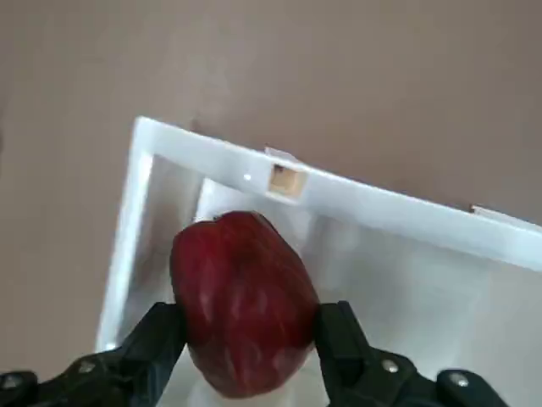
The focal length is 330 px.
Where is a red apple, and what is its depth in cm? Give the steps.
Position in the image: (244, 302)
Edges: (218, 217), (276, 387)
Size in pixels = √((276 - 218)² + (387 - 217)²) = 180 px
Physical size ≈ 7.1 cm
Distance = focal length × physical size / size in pixels = 330 × 7.1 / 180 = 13.0 cm
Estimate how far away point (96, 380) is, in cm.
8.8
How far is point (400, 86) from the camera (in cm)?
19.2
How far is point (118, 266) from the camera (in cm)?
14.8
